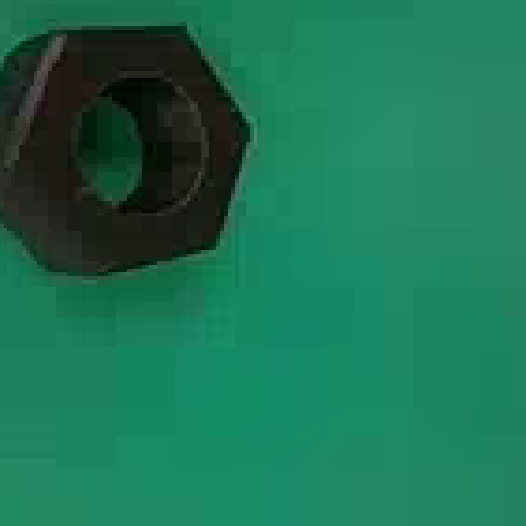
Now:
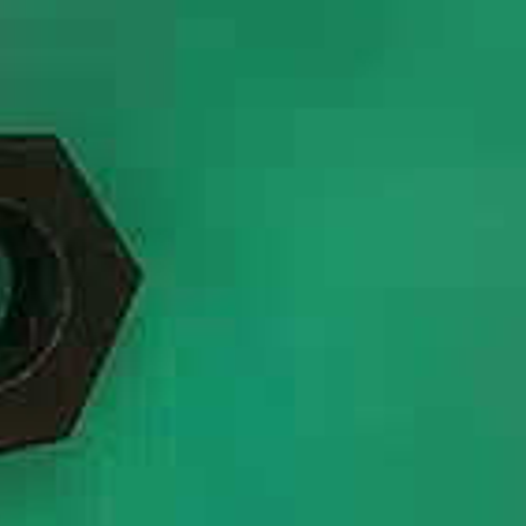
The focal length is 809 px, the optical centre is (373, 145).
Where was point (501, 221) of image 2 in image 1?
[500, 89]
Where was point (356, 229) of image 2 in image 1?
[388, 98]
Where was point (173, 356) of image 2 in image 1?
[262, 201]
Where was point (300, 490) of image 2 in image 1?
[363, 304]
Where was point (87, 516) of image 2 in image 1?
[214, 322]
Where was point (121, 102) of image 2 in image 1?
[204, 2]
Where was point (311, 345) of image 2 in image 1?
[362, 191]
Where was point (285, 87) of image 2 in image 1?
out of view
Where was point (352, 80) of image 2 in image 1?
out of view
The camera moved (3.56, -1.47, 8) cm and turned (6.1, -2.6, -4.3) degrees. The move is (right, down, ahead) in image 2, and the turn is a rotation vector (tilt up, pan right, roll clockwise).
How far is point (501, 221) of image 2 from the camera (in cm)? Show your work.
Same point in image 1: (500, 89)
Lens distortion: small
Without the rotation = (500, 89) rotated by (-6.1, 2.6, 4.3) degrees = (538, 186)
Parallax in x = 538 - 501 = 37 px
Pixels from centre = 538 - 373 = 165 px
Depth = (focal length · move right - pixels from centre · move ahead) / parallax = (809 · 3.56 - 165 · 8) / 37 = (2880.04 - 1320) / 37 = 1560.04 / 37 = 42.2 cm
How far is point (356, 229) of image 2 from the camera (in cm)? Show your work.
Same point in image 1: (388, 98)
Lens distortion: small
Without the rotation = (388, 98) rotated by (-6.1, 2.6, 4.3) degrees = (425, 187)
Parallax in x = 425 - 356 = 69 px
Pixels from centre = 425 - 373 = 52 px
Depth = (focal length · move right - pixels from centre · move ahead) / parallax = (809 · 3.56 - 52 · 8) / 69 = (2880.04 - 416) / 69 = 2464.04 / 69 = 35.7 cm
